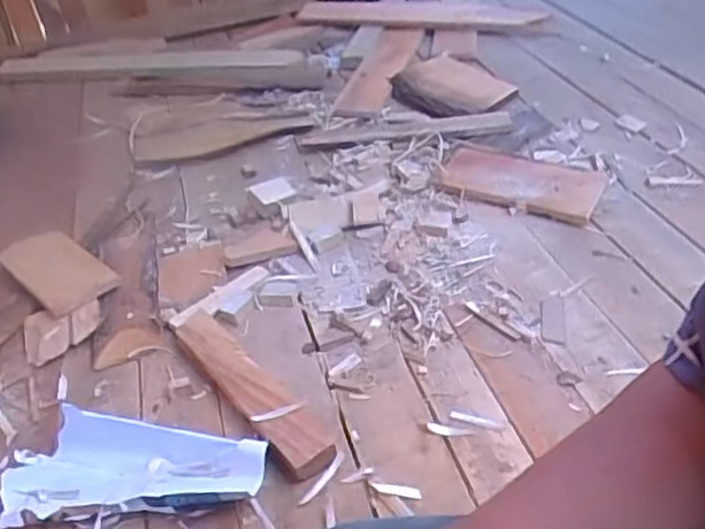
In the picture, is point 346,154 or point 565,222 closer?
point 565,222

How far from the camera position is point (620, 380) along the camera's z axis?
0.784 metres

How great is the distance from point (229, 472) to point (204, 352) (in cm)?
17.6

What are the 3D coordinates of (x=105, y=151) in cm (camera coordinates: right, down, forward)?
(-46.9, -21.5, 133.8)

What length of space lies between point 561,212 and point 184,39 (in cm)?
125.0

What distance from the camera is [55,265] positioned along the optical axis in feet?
3.162

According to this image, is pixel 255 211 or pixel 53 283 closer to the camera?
pixel 53 283

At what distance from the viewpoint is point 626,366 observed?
0.793 meters

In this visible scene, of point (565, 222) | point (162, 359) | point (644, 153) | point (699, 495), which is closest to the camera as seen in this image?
point (699, 495)

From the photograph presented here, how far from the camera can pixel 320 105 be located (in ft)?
4.754

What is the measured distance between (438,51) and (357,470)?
1211 mm

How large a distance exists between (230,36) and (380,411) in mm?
1406

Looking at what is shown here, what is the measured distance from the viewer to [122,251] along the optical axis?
102.7 cm

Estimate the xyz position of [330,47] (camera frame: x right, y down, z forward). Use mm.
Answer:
(-54, -533, 1736)

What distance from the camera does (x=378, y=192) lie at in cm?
110.3

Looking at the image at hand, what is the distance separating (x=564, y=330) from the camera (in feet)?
2.792

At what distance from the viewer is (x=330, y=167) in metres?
1.208

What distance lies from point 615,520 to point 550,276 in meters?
0.627

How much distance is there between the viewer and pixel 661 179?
43.41 inches

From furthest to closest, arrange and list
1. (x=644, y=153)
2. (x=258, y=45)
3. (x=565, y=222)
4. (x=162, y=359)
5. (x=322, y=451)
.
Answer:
(x=258, y=45), (x=644, y=153), (x=565, y=222), (x=162, y=359), (x=322, y=451)

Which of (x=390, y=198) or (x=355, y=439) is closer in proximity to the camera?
(x=355, y=439)

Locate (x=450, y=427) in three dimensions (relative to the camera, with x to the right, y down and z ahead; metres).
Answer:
(0.103, 0.171, 0.745)

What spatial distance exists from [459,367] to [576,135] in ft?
2.031
